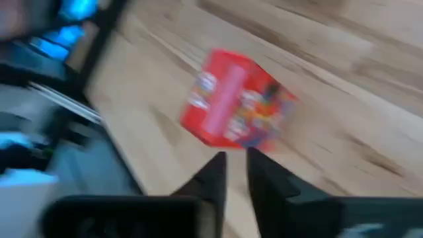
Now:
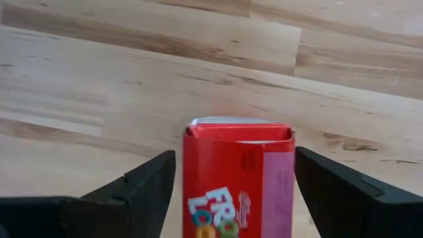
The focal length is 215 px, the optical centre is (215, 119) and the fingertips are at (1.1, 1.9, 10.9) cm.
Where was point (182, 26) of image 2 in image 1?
[281, 24]
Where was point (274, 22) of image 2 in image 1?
[349, 33]
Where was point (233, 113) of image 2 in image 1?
[285, 91]
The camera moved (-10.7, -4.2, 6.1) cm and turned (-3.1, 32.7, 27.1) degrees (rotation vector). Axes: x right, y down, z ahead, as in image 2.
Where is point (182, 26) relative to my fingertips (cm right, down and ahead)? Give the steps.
In image 1: (281, 24)
Lens distortion: small
Corrected for the turn = (281, 24) rotated by (3.1, -32.7, -27.1) degrees = (101, 14)
Disparity in x = 101 - 182 = -81 px
Pixels from centre = 101 - 215 = -114 px
Depth = (focal length * move right - pixels from centre * move ahead) / disparity = (215 * (-10.7) - (-114) * 6.1) / (-81) = (-2300.5 - (-695.4)) / (-81) = -1605.1 / (-81) = 19.8 cm
Right of the camera = (x - centre x) * depth / focal length = (182 - 215) * 19.8 / 215 = -3.0 cm
Down from the camera = (y - centre y) * depth / focal length = (26 - 119) * 19.8 / 215 = -8.6 cm
Offset = (right, down, depth) - fingertips = (-3.0, -8.6, 19.8) - (1.1, 1.9, 10.9) = (-4.1, -10.5, 8.9) cm
Between the fingers? no
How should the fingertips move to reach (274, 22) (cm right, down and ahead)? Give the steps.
In image 1: (349, 33)
Lens distortion: small
Corrected for the turn = (349, 33) rotated by (3.1, -32.7, -27.1) degrees = (168, 9)
Disparity in x = 168 - 274 = -106 px
Pixels from centre = 168 - 215 = -47 px
Depth = (focal length * move right - pixels from centre * move ahead) / disparity = (215 * (-10.7) - (-47) * 6.1) / (-106) = (-2300.5 - (-286.7)) / (-106) = -2013.8 / (-106) = 19.0 cm
Right of the camera = (x - centre x) * depth / focal length = (274 - 215) * 19.0 / 215 = 5.2 cm
Down from the camera = (y - centre y) * depth / focal length = (22 - 119) * 19.0 / 215 = -8.6 cm
Offset = (right, down, depth) - fingertips = (5.2, -8.6, 19.0) - (1.1, 1.9, 10.9) = (4.1, -10.5, 8.1) cm
Between the fingers? no
